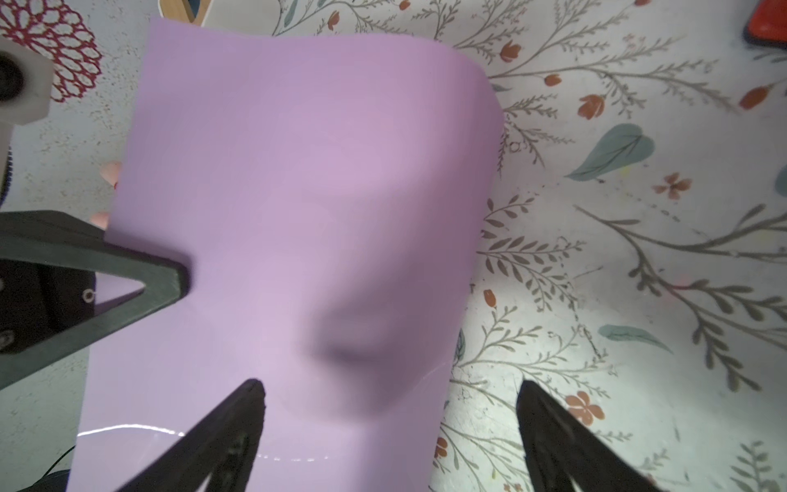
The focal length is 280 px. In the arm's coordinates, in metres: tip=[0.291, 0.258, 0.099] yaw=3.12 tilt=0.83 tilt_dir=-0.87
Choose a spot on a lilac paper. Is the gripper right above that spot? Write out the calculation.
Lilac paper: pixel (298, 191)
Spot straight below the gripper: (475, 348)
Gap right in the image ≈ -0.043 m
Gap up in the image ≈ 0.073 m
Image right, in the arm's axes = (cos(yaw), sin(yaw)) = (cos(3.12), sin(3.12)) = (-1.000, 0.022)
Image up, in the arm's axes = (-sin(yaw), cos(yaw)) = (-0.022, -1.000)
Move = gap right × image right + gap up × image up = -0.043 × (-1.000, 0.022) + 0.073 × (-0.022, -1.000) = (0.041, -0.074) m
Target = tip + move = (0.291, 0.258) + (0.041, -0.074) = (0.332, 0.184) m
Distance to move = √(0.041² + (-0.074)²) = 0.085 m
Lined up (within 0.02 m)? 0.085 ≥ 0.02, so no
